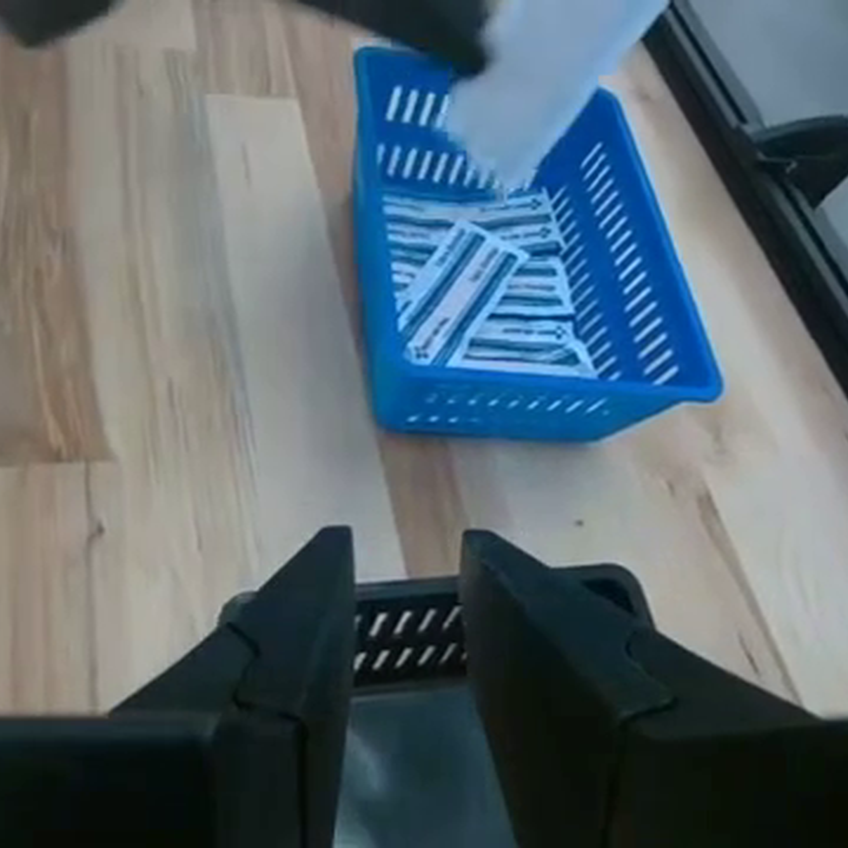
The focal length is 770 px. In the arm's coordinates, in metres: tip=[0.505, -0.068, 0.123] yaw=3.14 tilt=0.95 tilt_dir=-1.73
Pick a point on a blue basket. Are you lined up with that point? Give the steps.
Blue basket: pixel (641, 330)
Going straight down, the gripper lands at: (271, 735)
Offset right in the picture ~ 0.124 m
Offset up in the picture ~ 0.137 m
Picture right, in the arm's axes = (cos(yaw), sin(yaw)) = (cos(3.14), sin(3.14)) = (-1.000, 0.002)
Picture up, in the arm's axes = (-sin(yaw), cos(yaw)) = (-0.002, -1.000)
Move = offset right * picture right + offset up * picture up = 0.124 * (-1.000, 0.002) + 0.137 * (-0.002, -1.000) = (-0.124, -0.137) m
Goal = tip + move = (0.505, -0.068) + (-0.124, -0.137) = (0.381, -0.205) m
Distance to move = sqrt((-0.124)**2 + (-0.137)**2) = 0.185 m
Lined up (within 0.02 m)? 0.185 >= 0.02, so no
